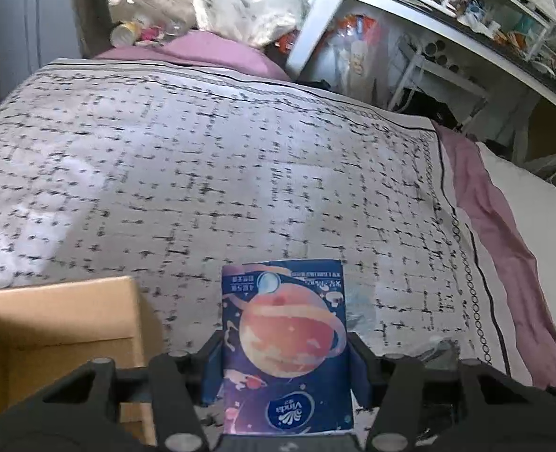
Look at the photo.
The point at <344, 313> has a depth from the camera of 13 cm.
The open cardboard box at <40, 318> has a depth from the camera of 21 cm.
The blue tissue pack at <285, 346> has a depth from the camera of 13 cm.
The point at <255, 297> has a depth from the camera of 14 cm.
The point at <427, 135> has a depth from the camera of 62 cm.
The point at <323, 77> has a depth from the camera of 103 cm.
